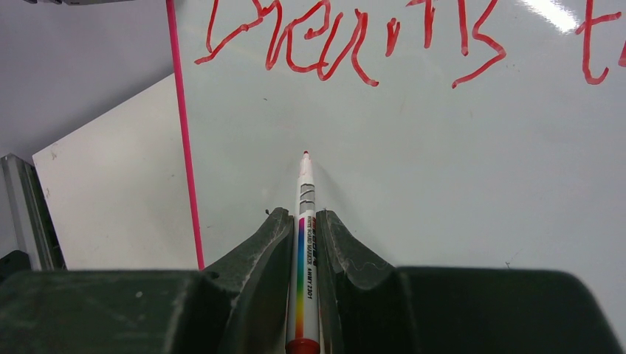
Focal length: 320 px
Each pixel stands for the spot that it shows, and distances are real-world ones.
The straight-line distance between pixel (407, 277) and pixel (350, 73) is 184 millimetres.
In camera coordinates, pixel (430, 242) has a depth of 218 millimetres.
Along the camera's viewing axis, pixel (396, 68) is 192 millimetres out.
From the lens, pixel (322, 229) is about 114 millimetres away.
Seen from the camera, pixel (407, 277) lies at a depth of 32 millimetres.
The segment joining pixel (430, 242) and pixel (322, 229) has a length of 133 millimetres.
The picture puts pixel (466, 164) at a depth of 197 millimetres.
